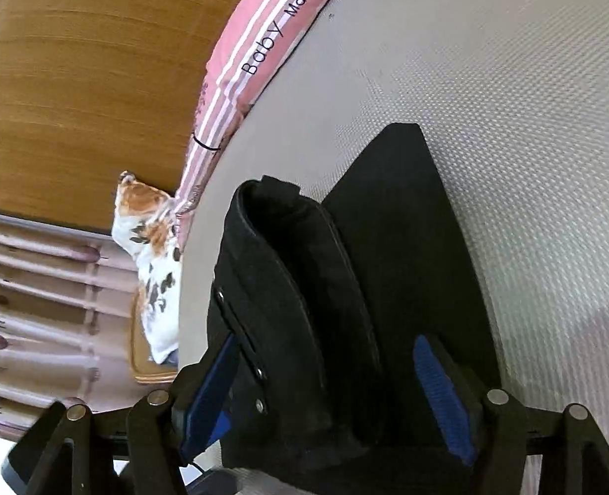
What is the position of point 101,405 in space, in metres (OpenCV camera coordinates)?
(-0.894, 0.665, 0.973)

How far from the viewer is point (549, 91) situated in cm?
9.3

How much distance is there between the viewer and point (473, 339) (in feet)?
0.371

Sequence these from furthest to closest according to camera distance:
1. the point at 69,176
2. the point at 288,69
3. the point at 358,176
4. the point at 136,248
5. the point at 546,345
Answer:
the point at 136,248, the point at 69,176, the point at 288,69, the point at 358,176, the point at 546,345

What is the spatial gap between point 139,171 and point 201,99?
49.9 centimetres

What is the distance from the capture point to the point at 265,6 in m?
0.325

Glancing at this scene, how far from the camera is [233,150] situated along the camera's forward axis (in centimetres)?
52.7

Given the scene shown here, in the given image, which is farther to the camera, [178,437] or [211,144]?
[211,144]

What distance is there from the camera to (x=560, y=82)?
8.7 cm

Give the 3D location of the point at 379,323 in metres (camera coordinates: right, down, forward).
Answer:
(0.040, 0.041, 0.158)

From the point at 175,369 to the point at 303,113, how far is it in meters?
1.070

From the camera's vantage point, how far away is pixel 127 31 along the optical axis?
447 mm

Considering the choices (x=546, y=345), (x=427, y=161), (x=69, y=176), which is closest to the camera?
(x=546, y=345)

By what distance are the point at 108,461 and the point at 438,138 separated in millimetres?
204

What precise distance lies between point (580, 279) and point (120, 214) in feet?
3.751

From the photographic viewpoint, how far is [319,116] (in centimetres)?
27.9

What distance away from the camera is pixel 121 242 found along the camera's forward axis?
1.075 meters

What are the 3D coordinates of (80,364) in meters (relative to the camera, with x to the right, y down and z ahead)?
(-0.966, 0.482, 0.972)

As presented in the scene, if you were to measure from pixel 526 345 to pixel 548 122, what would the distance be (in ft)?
0.319

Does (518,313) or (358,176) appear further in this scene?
(358,176)

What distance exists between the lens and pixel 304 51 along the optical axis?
0.350 m

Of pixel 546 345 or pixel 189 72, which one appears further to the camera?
pixel 189 72

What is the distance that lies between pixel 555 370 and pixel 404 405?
78 mm
